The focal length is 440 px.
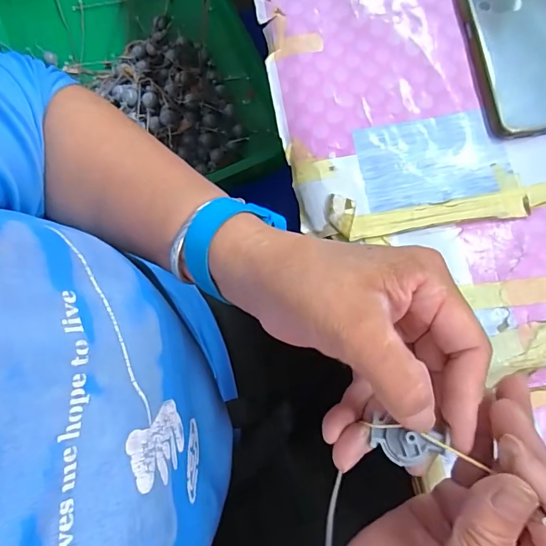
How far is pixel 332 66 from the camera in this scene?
0.339 meters

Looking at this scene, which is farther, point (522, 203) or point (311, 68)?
point (311, 68)

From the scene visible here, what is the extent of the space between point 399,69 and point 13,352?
1.030 ft

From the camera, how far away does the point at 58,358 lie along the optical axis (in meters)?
0.202

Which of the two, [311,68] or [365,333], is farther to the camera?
[311,68]

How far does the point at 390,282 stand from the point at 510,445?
0.272 feet

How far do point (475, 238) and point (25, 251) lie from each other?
27.0cm

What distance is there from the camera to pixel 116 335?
233 mm

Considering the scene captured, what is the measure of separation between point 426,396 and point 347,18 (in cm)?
30.2

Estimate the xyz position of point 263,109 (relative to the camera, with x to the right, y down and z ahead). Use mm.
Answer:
(-16, -280, 747)

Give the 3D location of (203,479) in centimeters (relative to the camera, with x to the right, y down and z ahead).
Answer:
(-4.7, 14.2, 31.4)

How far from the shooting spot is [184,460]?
291 millimetres

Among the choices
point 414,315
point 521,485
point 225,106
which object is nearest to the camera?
point 521,485

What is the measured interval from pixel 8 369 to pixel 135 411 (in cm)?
7.3

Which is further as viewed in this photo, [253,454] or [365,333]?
[253,454]

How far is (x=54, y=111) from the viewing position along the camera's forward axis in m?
0.284

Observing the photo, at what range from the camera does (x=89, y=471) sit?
216 mm

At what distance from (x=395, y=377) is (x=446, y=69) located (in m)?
0.262

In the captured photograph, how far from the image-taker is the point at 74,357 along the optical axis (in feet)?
0.683

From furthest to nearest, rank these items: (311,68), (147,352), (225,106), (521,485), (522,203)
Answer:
(225,106), (311,68), (522,203), (147,352), (521,485)

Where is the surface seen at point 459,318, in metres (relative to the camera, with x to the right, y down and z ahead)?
(0.085, 0.021, 0.197)

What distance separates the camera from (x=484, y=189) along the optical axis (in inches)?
12.09

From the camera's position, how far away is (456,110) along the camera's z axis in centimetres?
32.3
